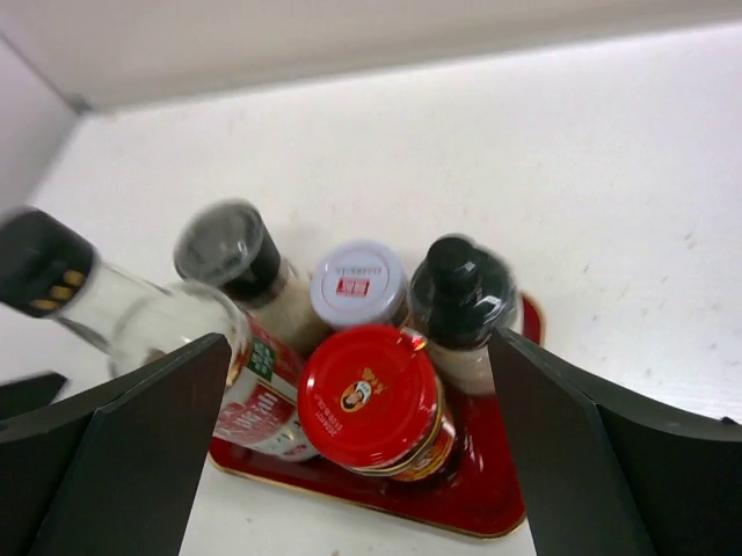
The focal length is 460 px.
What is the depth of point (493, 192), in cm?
40.5
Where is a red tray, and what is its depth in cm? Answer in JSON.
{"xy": [478, 503], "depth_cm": 29.0}
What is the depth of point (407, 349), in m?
0.21
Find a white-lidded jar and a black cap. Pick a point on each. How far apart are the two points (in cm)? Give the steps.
White-lidded jar: pixel (359, 283), depth: about 28.0 cm
Black cap: pixel (48, 261), depth: about 13.9 cm
Gap in the image plane: about 9.2 cm
Depth gap = 28.0 - 13.9 = 14.1 cm
Distance = sqrt(gap in the image plane^2 + depth gap^2) = sqrt(9.2^2 + 14.1^2) = 16.8 cm
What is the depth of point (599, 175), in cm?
38.3
